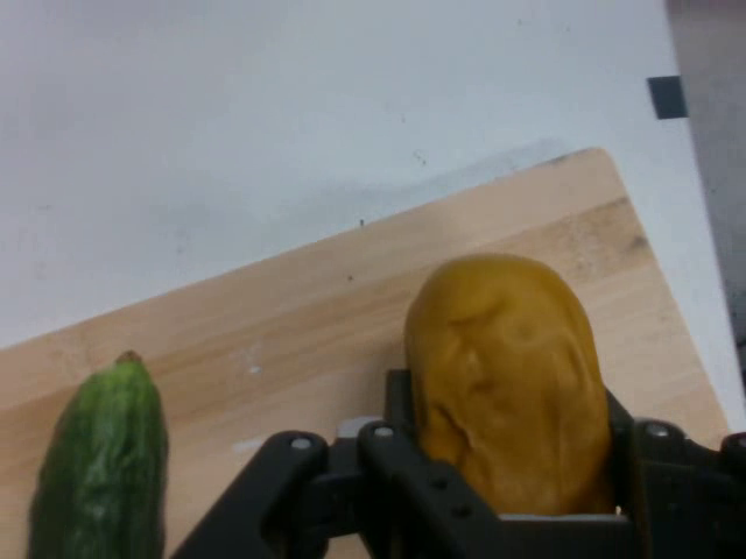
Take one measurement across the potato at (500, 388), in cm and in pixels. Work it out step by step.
Physical span ≈ 4.1 cm
Edge pixels: (413, 398), (601, 377)
Apparent span = √((601 - 413)² + (398 - 377)²) = 189 px
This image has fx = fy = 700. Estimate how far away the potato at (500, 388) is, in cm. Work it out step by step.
Depth = focal length · physical span / apparent span = 700 · 4.1 / 189 = 15.2 cm
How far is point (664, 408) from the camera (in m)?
0.248
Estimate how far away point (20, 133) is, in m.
0.265
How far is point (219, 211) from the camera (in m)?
0.263
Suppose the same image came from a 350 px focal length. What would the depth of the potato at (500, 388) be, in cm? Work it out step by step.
Depth = focal length · physical span / apparent span = 350 · 4.1 / 189 = 7.6 cm
